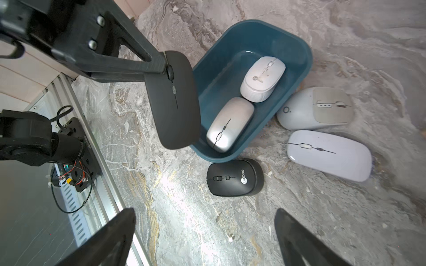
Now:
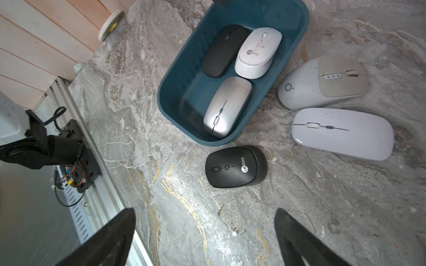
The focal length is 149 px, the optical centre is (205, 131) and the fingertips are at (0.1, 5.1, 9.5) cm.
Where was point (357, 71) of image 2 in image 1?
[345, 102]
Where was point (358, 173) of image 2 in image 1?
[341, 191]
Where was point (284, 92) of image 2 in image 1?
[282, 113]
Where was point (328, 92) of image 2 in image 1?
[320, 118]
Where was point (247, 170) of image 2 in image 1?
[246, 181]
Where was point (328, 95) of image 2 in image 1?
[319, 121]
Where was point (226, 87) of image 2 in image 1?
[230, 107]
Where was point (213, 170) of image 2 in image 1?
[214, 179]
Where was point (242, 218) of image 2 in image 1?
[238, 225]
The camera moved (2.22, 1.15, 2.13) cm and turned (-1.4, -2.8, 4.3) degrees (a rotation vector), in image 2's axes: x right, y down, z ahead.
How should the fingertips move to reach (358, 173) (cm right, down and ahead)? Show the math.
Match in image 1: (341, 191)
Lens distortion: small
With the camera's turn undone = (341, 191) rotated by (1.4, 2.8, -4.3) degrees = (358, 179)
Parallax in y = 179 - 173 = 6 px, too small to triangulate
Depth ≈ 20.0 cm
Right of the camera ≈ 20.7 cm
Down from the camera ≈ 5.3 cm
From the fingertips = (right, down, depth) - fingertips = (20.7, 5.3, 20.0) - (0.1, 5.1, 9.5) = (20.6, 0.2, 10.5) cm
Would the fingertips close on that exact spot? no
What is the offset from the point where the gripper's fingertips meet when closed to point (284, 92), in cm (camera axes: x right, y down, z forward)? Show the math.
Match in image 1: (282, 113)
Lens distortion: small, but non-square pixels can throw off triangulation
Depth ≈ 23.9 cm
Right of the camera ≈ 12.8 cm
Down from the camera ≈ -5.8 cm
From the fingertips = (right, down, depth) - fingertips = (12.8, -5.8, 23.9) - (0.1, 5.1, 9.5) = (12.7, -10.9, 14.4) cm
Would the fingertips close on that exact spot? no
